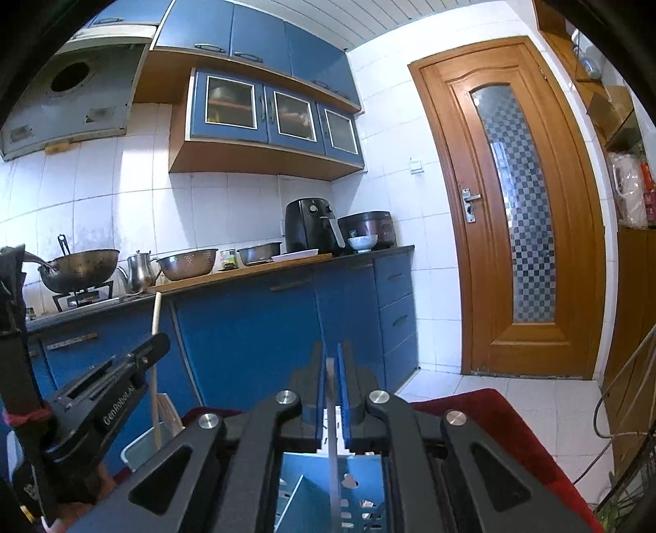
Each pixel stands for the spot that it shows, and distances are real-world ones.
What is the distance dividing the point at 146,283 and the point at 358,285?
0.853 meters

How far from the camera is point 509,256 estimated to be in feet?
3.376

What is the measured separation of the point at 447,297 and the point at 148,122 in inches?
72.37

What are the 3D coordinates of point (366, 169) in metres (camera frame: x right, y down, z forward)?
(0.243, -0.742, 1.489)

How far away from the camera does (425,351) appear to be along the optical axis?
1457 millimetres

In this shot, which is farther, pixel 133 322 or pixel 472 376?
pixel 472 376

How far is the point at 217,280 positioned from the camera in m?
0.591

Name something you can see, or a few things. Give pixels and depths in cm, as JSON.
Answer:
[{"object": "red mat", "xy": [496, 414], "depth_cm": 26.4}, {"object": "white-tiled floor", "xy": [529, 404], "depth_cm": 81.3}, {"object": "blue slotted utensil basket", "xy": [361, 488], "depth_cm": 11.6}]

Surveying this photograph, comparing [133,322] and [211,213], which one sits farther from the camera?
[211,213]

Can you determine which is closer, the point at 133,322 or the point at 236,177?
the point at 133,322

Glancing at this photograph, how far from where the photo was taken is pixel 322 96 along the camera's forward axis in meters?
1.160

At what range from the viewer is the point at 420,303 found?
4.700ft

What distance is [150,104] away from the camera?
76.7 centimetres

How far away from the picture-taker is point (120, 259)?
76.3cm

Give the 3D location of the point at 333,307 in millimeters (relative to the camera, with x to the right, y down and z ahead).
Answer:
(17, 83, 932)

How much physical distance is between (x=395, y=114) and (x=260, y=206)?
3.299 feet

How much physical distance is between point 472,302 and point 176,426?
1.385m

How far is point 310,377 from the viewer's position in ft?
0.295
